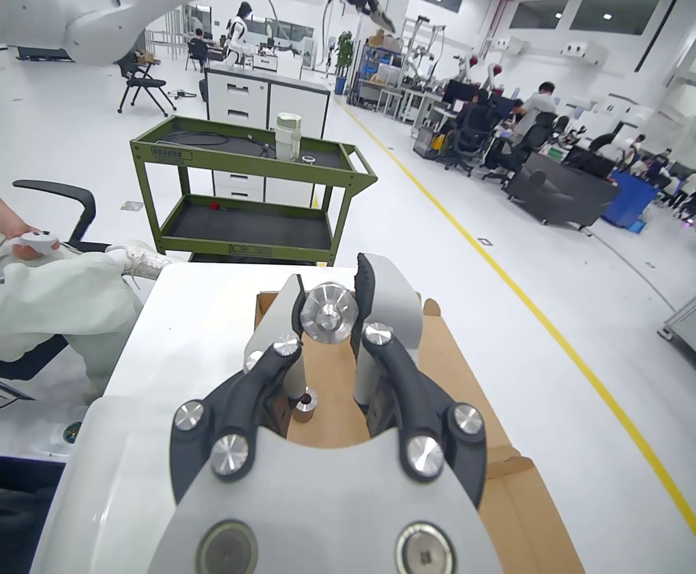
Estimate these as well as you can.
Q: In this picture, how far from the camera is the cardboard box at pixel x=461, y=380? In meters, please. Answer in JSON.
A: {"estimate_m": 0.54}
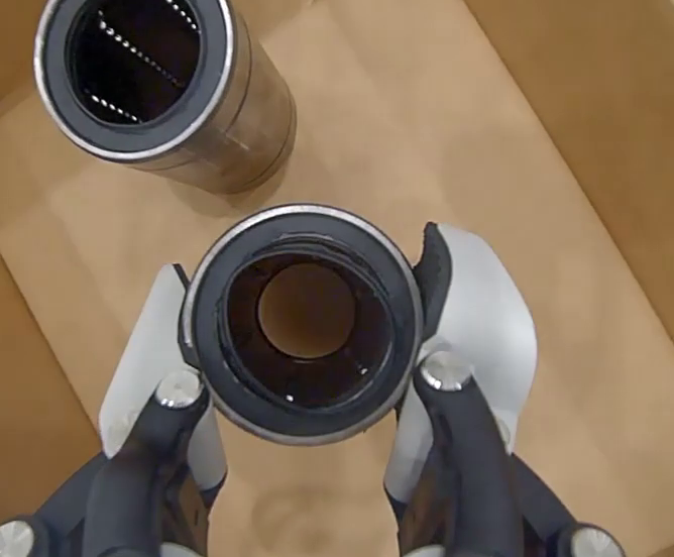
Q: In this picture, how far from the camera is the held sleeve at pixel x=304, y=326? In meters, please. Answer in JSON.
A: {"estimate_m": 0.17}
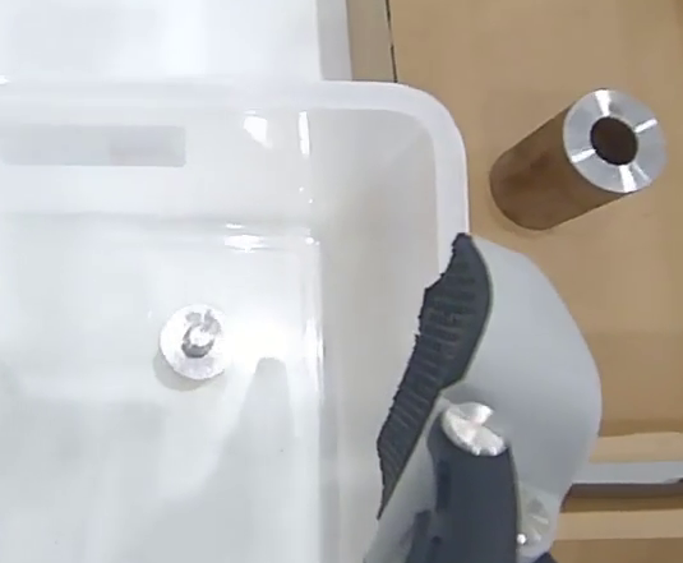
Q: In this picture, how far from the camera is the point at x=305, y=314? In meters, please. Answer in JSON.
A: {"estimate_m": 0.25}
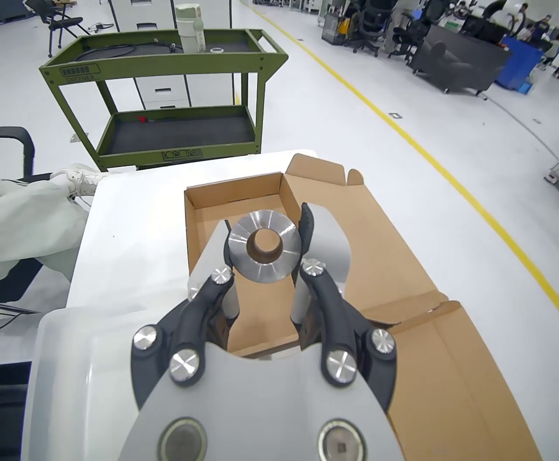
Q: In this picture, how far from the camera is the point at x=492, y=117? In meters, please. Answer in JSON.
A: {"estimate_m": 2.51}
